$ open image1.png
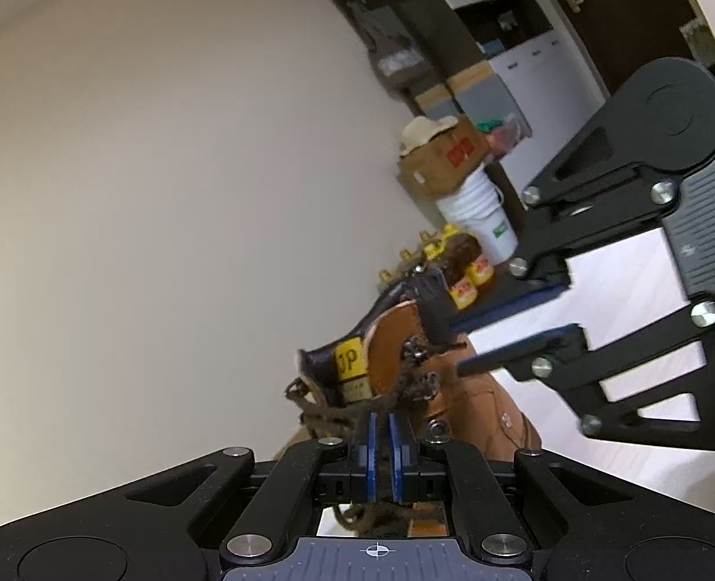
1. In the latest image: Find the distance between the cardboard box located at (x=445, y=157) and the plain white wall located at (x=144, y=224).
1.40 m
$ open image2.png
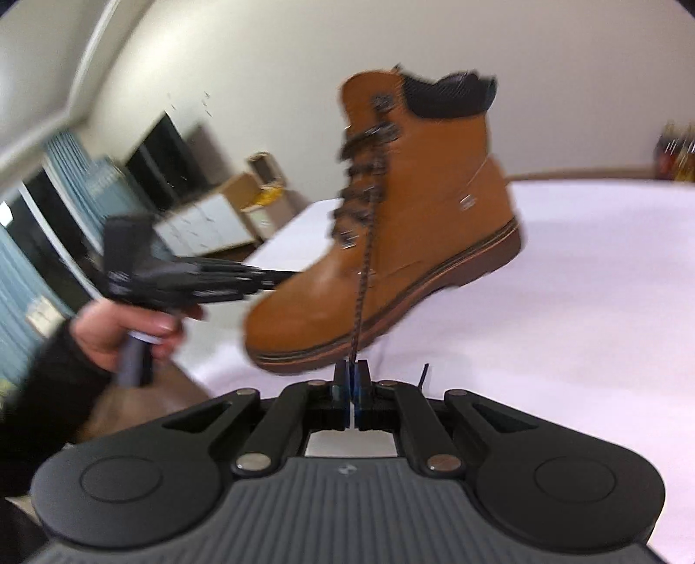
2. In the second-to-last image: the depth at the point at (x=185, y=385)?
1.67 m
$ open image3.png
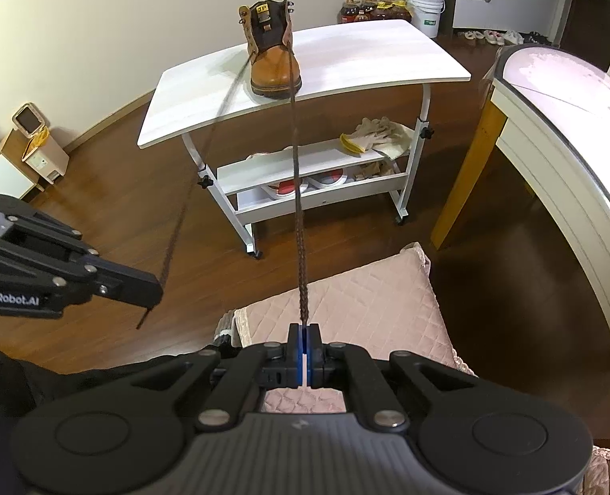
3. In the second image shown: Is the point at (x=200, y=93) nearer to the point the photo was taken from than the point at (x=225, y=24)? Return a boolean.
false
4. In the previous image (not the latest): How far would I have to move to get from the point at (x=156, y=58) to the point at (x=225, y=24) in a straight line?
0.92 m
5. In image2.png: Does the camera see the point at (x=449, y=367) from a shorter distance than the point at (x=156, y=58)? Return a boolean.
true
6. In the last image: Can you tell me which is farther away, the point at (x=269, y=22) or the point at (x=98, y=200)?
the point at (x=98, y=200)
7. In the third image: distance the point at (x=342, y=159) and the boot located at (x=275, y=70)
0.38 m
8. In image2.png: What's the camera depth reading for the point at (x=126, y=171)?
3.14 m
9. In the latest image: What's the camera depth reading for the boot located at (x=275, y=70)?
0.53 m
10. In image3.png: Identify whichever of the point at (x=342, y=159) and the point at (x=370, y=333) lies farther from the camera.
the point at (x=342, y=159)
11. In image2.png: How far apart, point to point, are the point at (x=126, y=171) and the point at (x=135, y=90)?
1.18 m
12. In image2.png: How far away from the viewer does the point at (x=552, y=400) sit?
0.16 m
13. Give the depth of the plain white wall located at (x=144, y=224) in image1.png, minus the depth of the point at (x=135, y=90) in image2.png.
-0.67 m
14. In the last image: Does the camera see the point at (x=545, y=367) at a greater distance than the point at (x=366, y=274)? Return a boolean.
true
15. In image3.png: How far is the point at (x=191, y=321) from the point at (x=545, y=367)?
1.37 m
